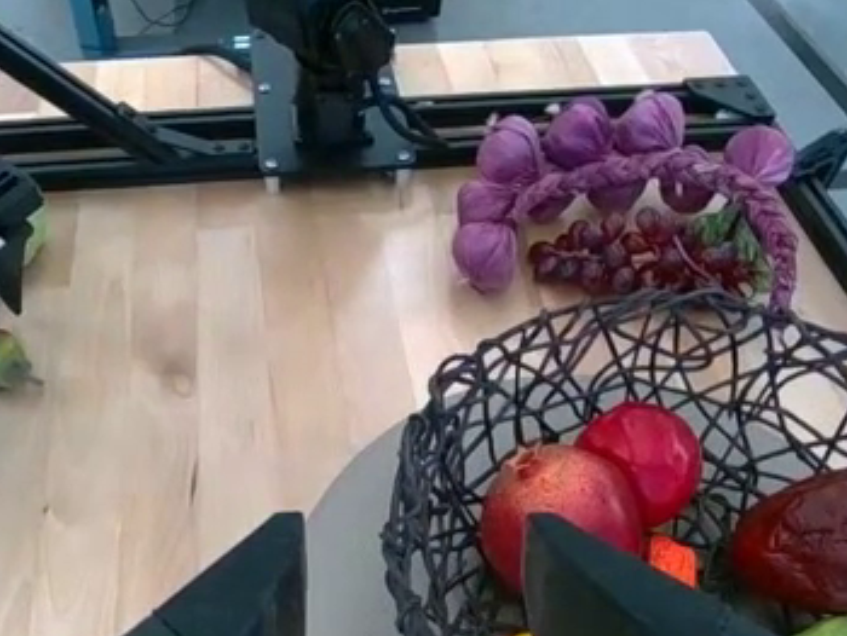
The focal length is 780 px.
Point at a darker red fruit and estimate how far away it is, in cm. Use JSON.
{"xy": [845, 540], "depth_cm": 36.8}
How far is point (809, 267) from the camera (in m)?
0.594
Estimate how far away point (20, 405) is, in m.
0.505
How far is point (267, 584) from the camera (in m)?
0.083
